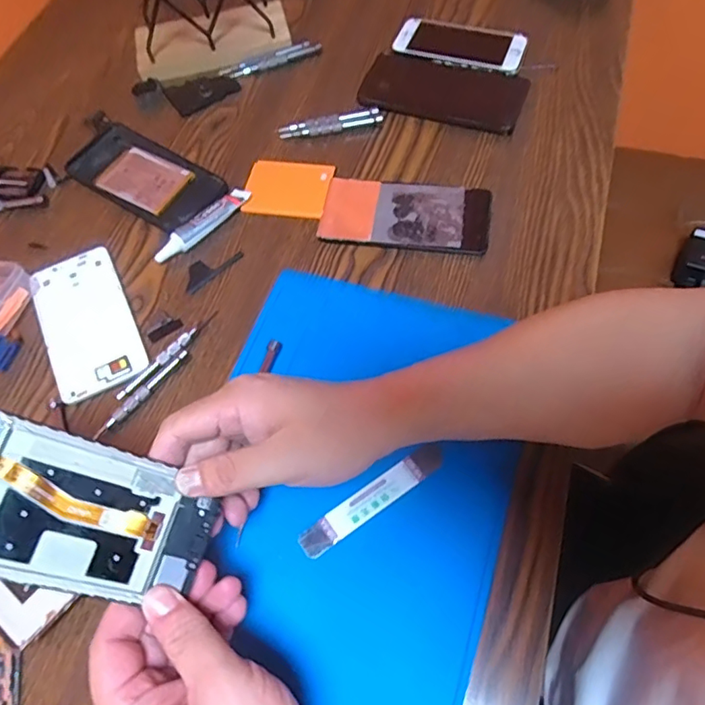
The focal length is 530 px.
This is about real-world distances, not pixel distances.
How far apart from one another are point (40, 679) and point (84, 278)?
31.9cm

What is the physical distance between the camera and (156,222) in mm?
519

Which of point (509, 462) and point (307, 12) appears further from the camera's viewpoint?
point (307, 12)

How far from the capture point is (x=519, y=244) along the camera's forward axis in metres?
0.47

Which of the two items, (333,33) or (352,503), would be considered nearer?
(352,503)

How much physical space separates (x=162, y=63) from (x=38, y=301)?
0.31 m

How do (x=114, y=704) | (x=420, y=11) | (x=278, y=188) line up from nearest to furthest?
1. (x=114, y=704)
2. (x=278, y=188)
3. (x=420, y=11)

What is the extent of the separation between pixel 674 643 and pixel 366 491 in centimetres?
24.1

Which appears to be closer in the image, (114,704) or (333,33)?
(114,704)

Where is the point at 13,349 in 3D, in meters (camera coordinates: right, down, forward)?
(-0.285, -0.001, 0.463)

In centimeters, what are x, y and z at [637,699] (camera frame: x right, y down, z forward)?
(20.1, 24.5, 34.2)

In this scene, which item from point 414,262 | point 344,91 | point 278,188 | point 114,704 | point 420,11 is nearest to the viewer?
point 114,704

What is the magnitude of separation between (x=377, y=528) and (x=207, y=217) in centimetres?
32.0

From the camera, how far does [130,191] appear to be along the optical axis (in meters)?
0.53

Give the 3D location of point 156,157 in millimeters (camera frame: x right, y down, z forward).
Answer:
(-193, -190, 556)

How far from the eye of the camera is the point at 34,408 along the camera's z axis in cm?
42.4

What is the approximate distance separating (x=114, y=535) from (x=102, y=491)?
2.3 cm

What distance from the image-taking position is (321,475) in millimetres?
284

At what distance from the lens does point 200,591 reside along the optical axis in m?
0.28

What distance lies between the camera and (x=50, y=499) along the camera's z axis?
0.26m

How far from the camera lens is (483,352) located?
12.85 inches

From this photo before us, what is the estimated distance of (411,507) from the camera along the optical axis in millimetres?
358

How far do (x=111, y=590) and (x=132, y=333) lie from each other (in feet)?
0.80
